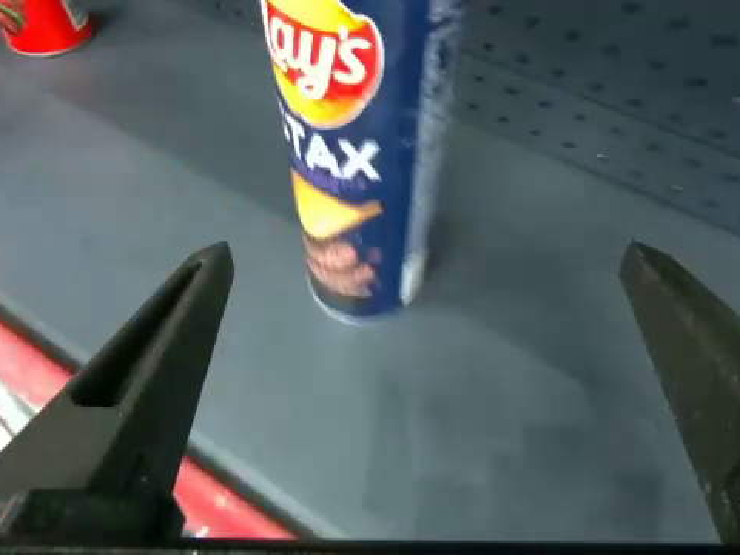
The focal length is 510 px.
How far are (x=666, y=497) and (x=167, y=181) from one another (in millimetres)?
347

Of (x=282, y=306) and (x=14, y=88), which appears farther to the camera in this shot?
(x=14, y=88)

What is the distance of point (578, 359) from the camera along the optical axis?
27.9cm

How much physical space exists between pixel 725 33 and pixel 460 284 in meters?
0.20

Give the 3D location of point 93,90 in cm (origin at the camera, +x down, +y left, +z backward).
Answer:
(-14.6, 21.5, -40.4)

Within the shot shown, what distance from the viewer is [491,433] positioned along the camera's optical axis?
254 mm

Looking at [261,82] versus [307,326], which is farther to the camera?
[261,82]

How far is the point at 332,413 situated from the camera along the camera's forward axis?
0.846ft

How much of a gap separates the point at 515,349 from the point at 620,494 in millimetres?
86

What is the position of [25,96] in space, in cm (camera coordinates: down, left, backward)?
(-13.8, 26.1, -39.5)

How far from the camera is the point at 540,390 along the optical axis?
0.880 feet

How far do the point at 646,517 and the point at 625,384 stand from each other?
2.62 inches

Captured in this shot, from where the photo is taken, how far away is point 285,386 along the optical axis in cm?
26.5

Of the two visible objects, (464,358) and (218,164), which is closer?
(464,358)

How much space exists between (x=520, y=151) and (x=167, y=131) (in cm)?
26.2

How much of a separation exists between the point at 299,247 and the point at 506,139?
0.595 feet

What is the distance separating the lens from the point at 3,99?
39.2 centimetres

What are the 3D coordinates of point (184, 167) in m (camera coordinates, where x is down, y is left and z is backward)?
(-0.077, 0.129, -0.360)

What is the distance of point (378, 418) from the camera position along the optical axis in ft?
0.84

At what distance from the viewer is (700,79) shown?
0.935 ft

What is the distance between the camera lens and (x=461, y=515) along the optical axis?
9.12 inches
